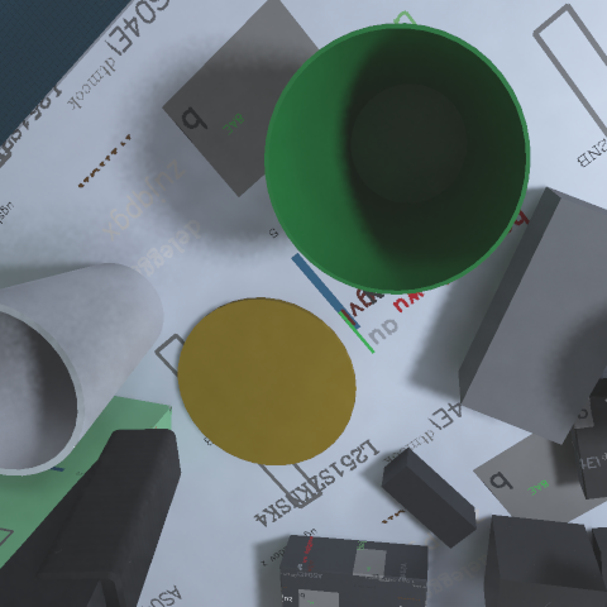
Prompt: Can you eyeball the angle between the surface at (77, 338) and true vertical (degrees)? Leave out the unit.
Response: 7

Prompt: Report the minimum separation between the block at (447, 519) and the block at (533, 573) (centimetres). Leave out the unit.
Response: 1.1

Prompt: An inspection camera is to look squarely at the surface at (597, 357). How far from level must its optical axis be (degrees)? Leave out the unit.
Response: 90

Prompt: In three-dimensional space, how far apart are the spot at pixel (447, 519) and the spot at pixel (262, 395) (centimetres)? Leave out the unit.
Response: 12.0

